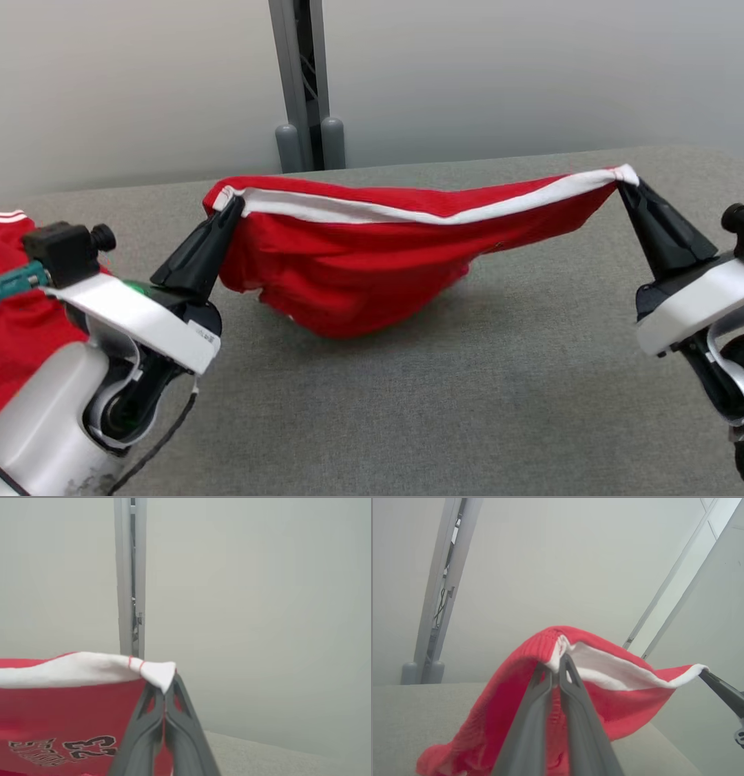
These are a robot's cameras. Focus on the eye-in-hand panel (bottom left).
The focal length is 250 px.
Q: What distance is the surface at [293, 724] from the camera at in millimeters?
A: It's 672 millimetres away.
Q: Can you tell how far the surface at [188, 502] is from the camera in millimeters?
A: It's about 580 millimetres away.
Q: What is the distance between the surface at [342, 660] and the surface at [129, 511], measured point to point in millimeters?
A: Roughly 607 millimetres in a straight line.
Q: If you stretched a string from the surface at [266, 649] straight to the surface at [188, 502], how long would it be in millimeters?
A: 387 millimetres or so.
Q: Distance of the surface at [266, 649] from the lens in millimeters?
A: That's 634 millimetres.
